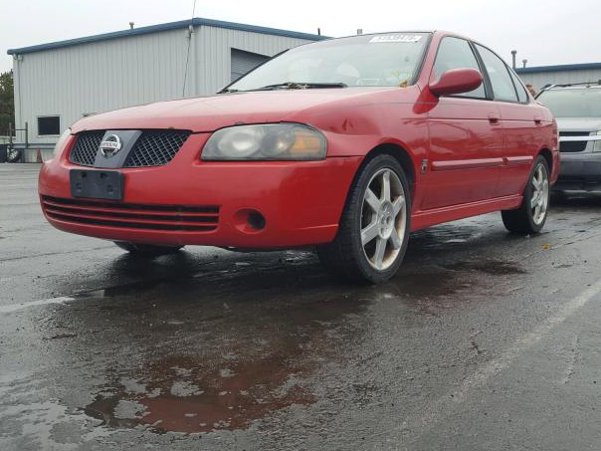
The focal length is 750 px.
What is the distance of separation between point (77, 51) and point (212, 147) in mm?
27290

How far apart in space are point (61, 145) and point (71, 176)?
361mm

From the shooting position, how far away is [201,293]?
13.2ft

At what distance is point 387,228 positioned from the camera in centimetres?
434

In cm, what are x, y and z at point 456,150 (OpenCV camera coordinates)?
(101, -49, 491)

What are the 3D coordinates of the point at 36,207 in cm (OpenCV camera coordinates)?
(-316, -21, 897)

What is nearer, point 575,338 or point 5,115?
point 575,338

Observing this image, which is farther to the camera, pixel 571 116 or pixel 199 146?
pixel 571 116

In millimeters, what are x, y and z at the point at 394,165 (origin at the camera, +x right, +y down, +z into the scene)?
(538, -342, 4306)

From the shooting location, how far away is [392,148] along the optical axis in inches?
171

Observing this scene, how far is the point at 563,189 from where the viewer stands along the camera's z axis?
9.56m

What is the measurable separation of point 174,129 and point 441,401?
6.73ft

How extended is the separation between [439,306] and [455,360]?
0.91m

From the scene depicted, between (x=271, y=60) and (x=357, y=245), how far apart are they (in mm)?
2244

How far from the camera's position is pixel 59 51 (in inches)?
1170

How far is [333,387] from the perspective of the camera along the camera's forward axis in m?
2.60

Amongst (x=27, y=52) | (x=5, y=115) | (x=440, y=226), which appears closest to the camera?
(x=440, y=226)

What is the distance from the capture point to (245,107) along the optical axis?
13.0ft

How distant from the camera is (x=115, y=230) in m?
3.93

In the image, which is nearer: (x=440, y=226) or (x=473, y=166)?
(x=473, y=166)

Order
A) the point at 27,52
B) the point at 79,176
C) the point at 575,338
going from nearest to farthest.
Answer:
the point at 575,338, the point at 79,176, the point at 27,52

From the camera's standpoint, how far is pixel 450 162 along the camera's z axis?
15.9 ft

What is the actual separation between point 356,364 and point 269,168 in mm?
1179
